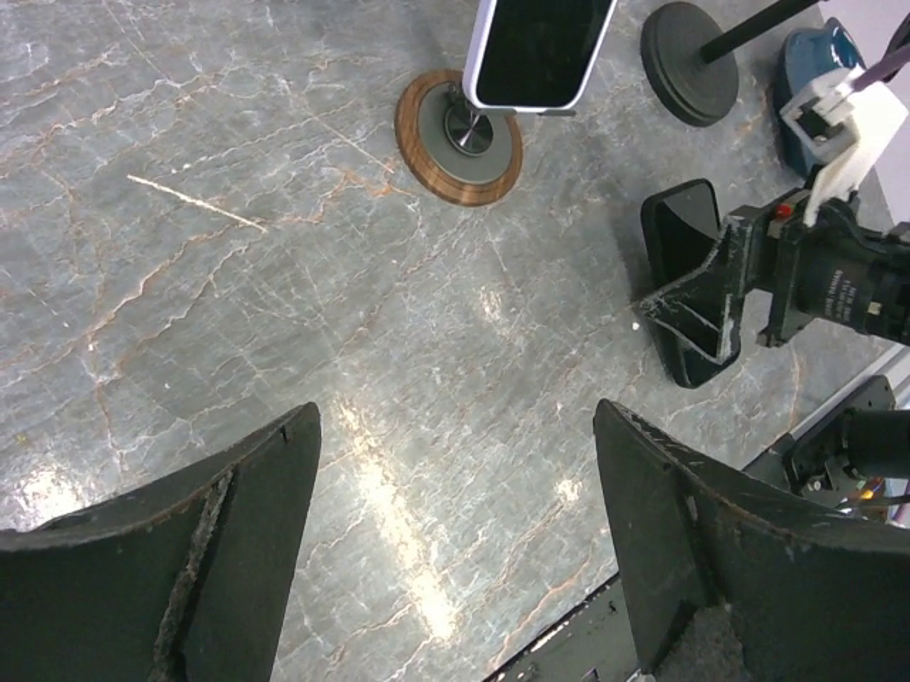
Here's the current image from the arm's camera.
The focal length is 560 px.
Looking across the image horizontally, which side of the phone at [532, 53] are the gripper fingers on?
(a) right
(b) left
(b)
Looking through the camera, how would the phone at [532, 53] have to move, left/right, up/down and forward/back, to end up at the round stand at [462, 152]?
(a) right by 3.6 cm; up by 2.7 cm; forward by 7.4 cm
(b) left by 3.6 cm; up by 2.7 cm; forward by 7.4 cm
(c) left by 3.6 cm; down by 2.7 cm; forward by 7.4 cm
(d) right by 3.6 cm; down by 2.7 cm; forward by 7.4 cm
(c)
